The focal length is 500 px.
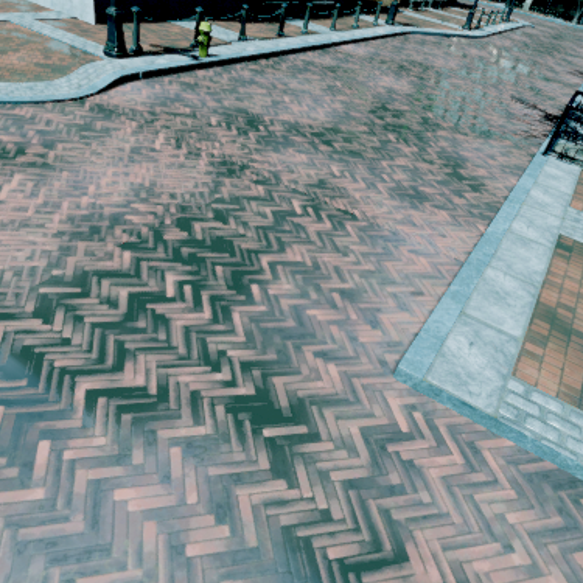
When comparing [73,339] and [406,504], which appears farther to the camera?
[73,339]

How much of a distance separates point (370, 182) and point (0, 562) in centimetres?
678

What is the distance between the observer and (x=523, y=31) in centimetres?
3164

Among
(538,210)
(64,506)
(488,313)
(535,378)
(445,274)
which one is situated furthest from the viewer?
(538,210)

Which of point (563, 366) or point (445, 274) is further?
point (445, 274)

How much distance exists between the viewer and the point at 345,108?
1103cm

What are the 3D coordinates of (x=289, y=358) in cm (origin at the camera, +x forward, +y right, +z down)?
(441, -1, 59)

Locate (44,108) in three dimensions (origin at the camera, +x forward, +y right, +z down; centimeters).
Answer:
(796, -394, -292)

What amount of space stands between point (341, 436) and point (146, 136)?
5.95 metres

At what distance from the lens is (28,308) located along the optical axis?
431cm

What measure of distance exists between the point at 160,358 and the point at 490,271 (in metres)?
4.06

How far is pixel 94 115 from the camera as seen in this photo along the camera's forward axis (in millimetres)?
8074

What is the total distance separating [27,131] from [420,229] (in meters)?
5.77

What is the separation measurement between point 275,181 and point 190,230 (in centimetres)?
201

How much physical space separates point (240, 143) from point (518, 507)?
6624 mm

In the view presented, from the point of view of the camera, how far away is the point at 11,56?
30.8ft

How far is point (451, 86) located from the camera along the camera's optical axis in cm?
1484

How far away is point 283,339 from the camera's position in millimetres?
4597

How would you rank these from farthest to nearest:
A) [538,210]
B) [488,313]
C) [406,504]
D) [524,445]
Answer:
1. [538,210]
2. [488,313]
3. [524,445]
4. [406,504]

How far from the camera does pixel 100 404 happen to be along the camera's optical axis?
3.65m

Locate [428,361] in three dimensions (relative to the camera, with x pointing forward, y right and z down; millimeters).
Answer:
(4478, 1232, 630)

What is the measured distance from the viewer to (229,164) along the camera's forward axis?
7.53 m

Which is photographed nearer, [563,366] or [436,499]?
[436,499]
